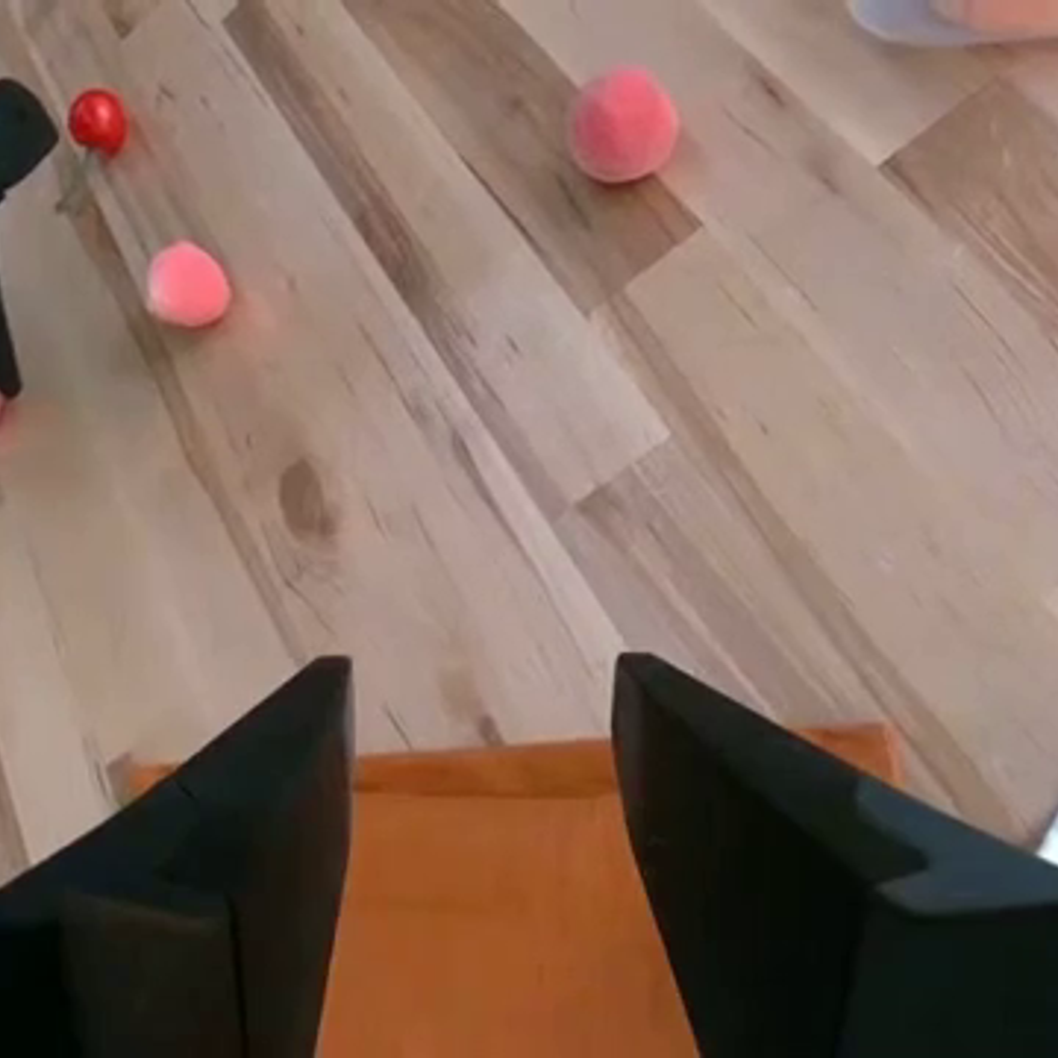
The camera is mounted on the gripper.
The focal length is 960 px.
Find the distance between the pink fruit seen at [627, 121] and the camera. I need it in cm. Digits only.
Answer: 28.4
Would the pink fruit seen at [627, 121] make it through a 6 centimetres-wide passage? True or false?
Answer: true
